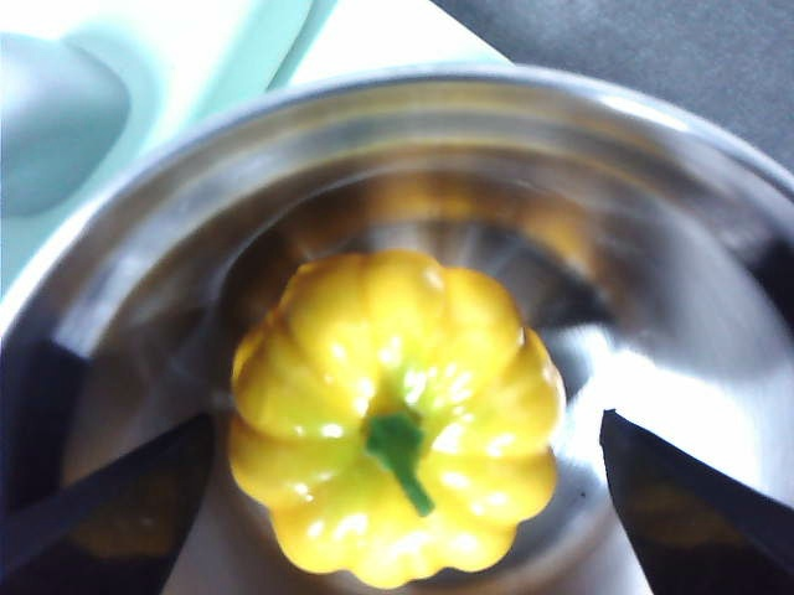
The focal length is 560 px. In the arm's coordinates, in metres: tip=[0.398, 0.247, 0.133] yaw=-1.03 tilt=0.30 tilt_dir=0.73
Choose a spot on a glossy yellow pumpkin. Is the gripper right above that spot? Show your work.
Glossy yellow pumpkin: at (395, 482)
Where the gripper would land: (411, 429)
Offset right in the picture ≈ -0.002 m
Offset up in the picture ≈ -0.008 m
Picture right, in the arm's axes = (cos(yaw), sin(yaw)) = (cos(-1.03), sin(-1.03)) = (0.515, -0.857)
Picture up, in the arm's axes = (-sin(yaw), cos(yaw)) = (0.857, 0.515)
Move = offset right * picture right + offset up * picture up = -0.002 * (0.515, -0.857) + (-0.008) * (0.857, 0.515) = (-0.008, -0.002) m
Goal = tip + move = (0.398, 0.247) + (-0.008, -0.002) = (0.390, 0.245) m
Length of the move = sqrt((-0.008)^2 + (-0.002)^2) = 0.008 m
Lined up (within 0.02 m)? 0.008 < 0.02, so yes
